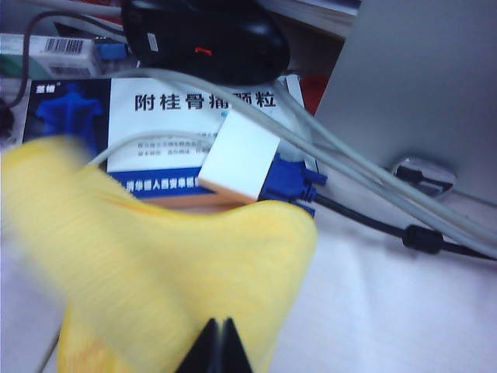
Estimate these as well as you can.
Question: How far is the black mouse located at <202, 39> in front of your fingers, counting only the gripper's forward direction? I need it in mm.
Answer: 183 millimetres.

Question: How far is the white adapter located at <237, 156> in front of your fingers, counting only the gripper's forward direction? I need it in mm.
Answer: 136 millimetres.

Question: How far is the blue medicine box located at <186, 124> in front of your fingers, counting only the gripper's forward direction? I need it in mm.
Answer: 166 millimetres.

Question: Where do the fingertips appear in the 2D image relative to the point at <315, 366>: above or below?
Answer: The fingertips appear above the point at <315, 366> in the 2D image.

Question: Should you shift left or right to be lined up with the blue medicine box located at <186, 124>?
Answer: Looks like left.

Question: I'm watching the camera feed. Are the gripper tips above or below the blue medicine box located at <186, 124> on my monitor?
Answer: The gripper tips appear below the blue medicine box located at <186, 124> in the photo.

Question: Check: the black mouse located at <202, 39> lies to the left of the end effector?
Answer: Yes

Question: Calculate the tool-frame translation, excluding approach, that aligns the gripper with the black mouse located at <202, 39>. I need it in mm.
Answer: Shift 28 millimetres to the left and 42 millimetres up.

